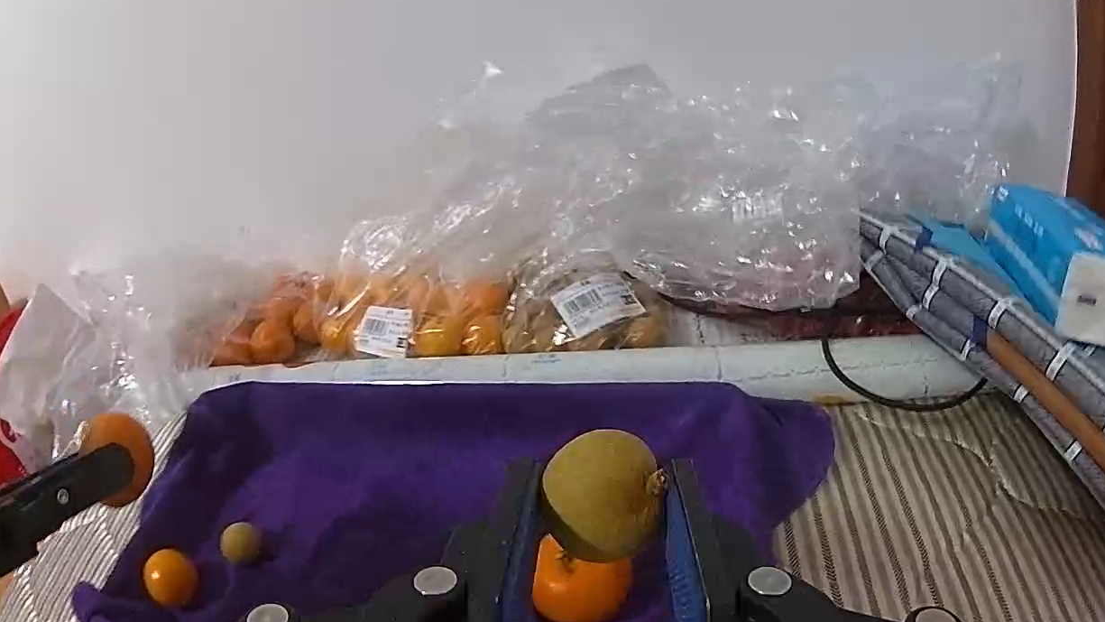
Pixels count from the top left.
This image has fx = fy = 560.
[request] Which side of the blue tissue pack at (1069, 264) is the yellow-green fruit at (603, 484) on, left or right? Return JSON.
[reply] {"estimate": "left"}
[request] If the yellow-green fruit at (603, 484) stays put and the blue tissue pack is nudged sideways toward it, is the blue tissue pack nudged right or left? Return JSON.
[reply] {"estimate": "left"}
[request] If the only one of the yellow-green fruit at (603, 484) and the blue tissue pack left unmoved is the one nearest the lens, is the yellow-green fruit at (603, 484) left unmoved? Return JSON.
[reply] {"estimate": "yes"}
